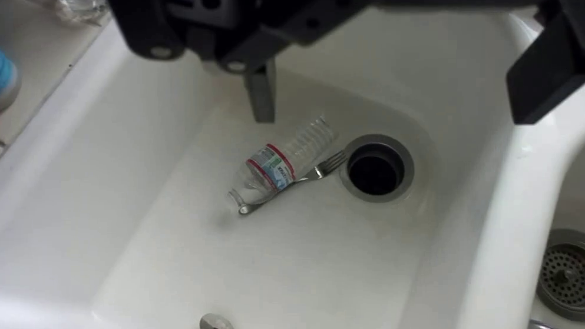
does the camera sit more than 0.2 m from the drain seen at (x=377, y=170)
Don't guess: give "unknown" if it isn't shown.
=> Yes
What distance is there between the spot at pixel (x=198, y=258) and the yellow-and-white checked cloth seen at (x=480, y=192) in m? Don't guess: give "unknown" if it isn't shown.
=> unknown
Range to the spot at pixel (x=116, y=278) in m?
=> 0.389
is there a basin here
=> Yes
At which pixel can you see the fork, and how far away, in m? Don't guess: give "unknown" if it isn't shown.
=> (x=330, y=163), 0.427 m
